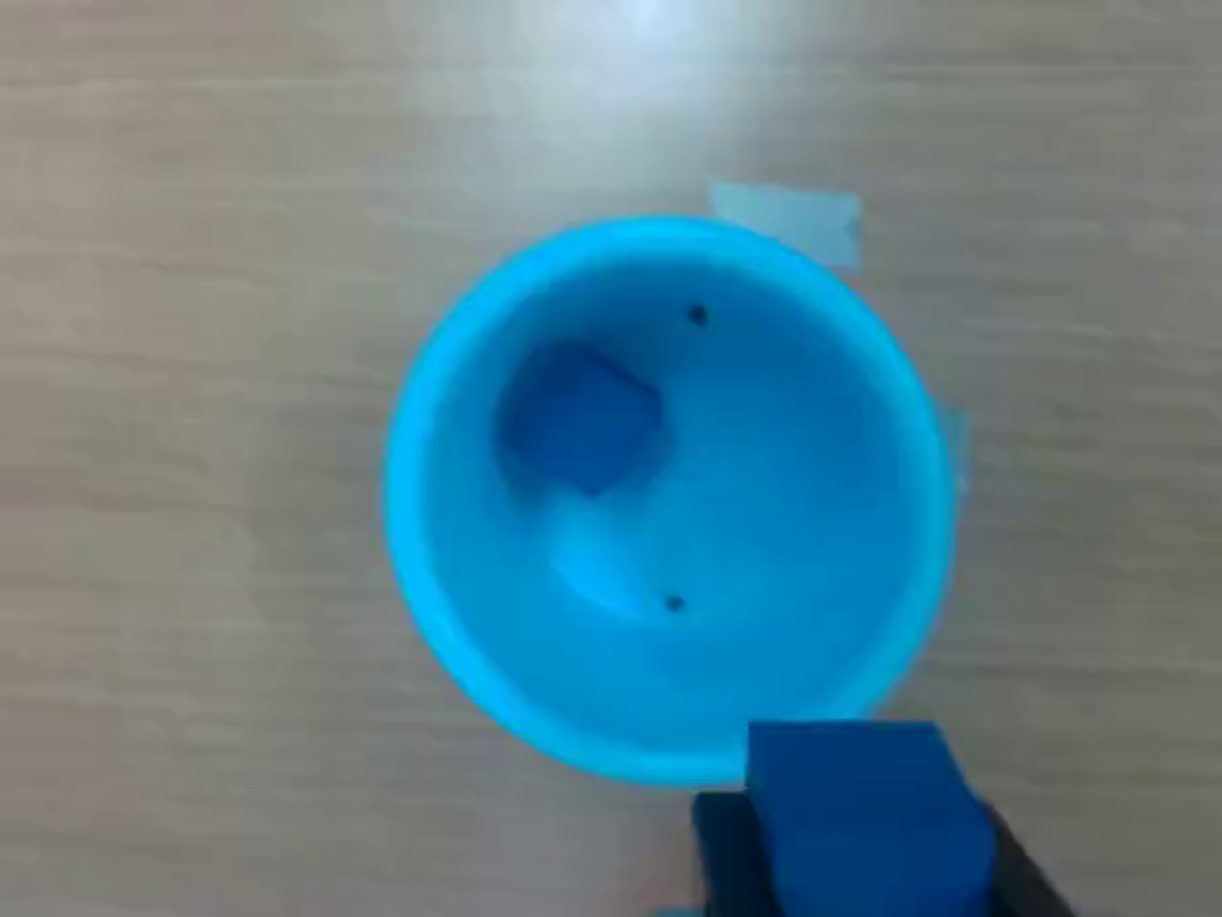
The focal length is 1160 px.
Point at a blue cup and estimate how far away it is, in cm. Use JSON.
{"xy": [669, 497], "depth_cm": 27.4}
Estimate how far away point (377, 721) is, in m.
0.298
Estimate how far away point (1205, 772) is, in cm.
26.9
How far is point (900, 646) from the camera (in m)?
0.202
